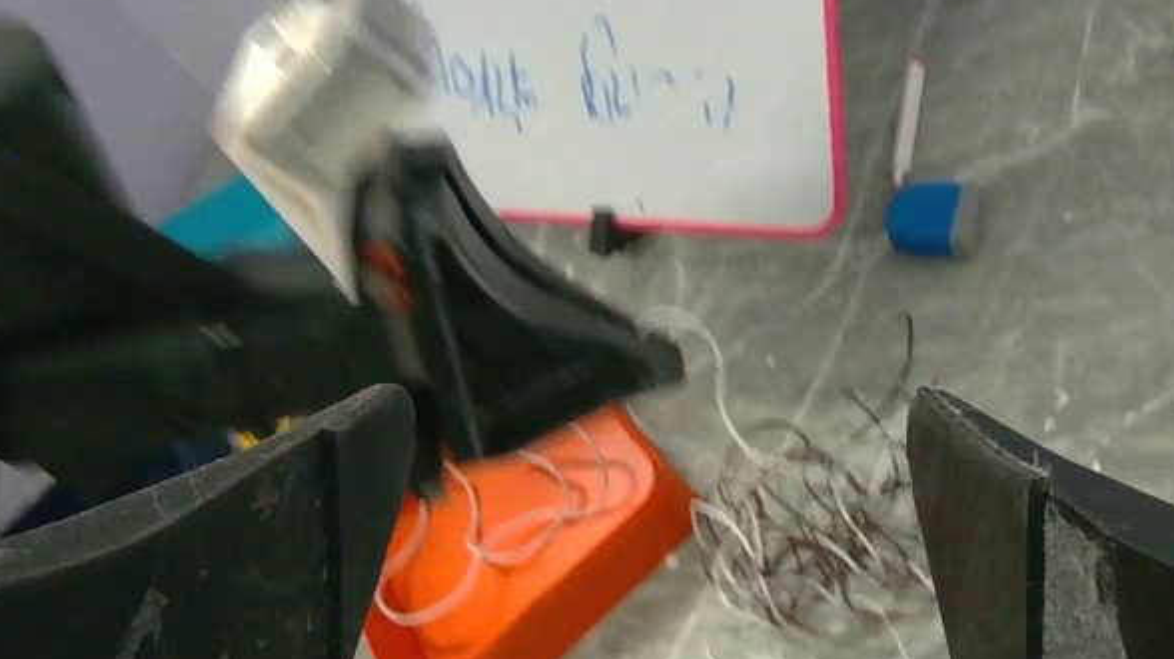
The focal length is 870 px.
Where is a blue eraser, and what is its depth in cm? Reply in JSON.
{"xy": [937, 204], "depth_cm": 51.2}
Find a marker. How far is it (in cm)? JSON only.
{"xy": [913, 72], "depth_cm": 58.7}
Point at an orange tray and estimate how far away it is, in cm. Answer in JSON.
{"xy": [496, 638], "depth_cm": 43.7}
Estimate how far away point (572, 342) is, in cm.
28.7
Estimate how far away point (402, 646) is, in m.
0.492
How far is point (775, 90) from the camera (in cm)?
49.4
